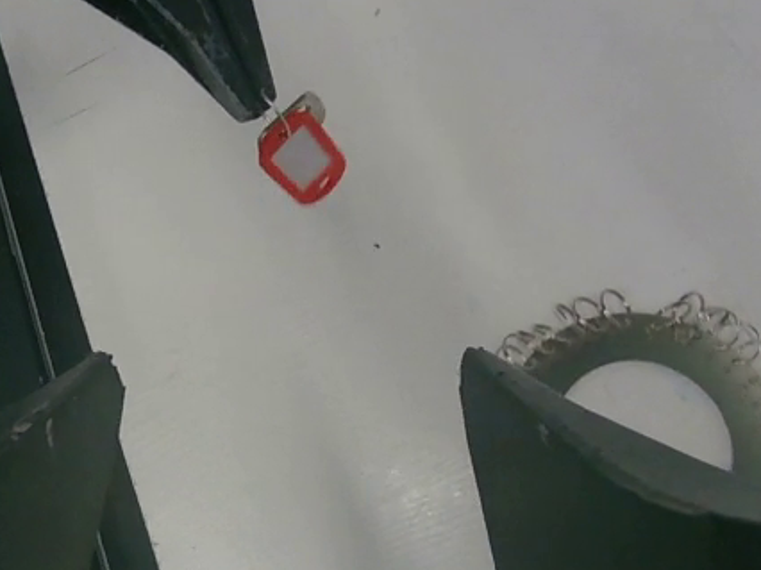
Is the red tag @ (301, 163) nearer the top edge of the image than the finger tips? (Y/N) Y.
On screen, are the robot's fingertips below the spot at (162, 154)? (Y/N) Y.
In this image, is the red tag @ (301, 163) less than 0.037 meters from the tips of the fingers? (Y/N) N.
